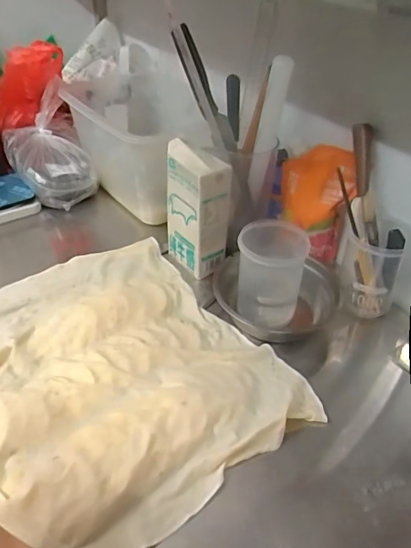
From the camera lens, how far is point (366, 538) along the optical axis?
17.51 inches

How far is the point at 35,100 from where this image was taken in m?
1.01

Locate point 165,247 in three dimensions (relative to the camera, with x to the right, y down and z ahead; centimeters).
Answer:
(-7.5, -4.9, 82.0)

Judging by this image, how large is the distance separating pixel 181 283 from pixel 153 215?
17.6 centimetres

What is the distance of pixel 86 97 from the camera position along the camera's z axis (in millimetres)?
963

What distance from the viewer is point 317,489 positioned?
481 mm

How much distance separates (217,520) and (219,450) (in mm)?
71

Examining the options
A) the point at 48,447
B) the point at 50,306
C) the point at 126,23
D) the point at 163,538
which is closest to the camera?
the point at 163,538

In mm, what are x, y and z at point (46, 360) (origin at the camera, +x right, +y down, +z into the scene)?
(-219, 119, 601)

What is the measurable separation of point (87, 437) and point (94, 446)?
1.5cm

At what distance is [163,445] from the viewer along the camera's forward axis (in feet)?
1.61

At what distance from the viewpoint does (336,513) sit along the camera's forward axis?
46.3 centimetres

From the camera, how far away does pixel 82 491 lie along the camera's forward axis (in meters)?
0.45

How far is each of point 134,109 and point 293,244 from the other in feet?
1.94

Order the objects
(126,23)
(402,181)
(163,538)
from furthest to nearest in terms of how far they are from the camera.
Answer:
(126,23) → (402,181) → (163,538)

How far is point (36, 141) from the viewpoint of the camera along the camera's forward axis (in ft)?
3.08

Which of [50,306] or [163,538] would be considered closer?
[163,538]

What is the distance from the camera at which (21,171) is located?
35.34 inches

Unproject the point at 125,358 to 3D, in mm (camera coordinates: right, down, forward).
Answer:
(-107, 113, 583)

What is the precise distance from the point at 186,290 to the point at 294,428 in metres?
0.28

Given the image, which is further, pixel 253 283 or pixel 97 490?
pixel 253 283

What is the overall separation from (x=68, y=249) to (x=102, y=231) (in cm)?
8.7

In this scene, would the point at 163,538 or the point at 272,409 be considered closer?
the point at 163,538
